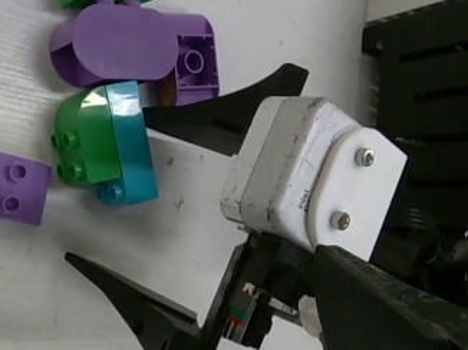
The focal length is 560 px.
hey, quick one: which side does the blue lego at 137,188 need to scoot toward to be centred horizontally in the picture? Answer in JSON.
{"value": "right"}
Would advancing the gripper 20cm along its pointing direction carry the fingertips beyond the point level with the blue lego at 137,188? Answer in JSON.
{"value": true}
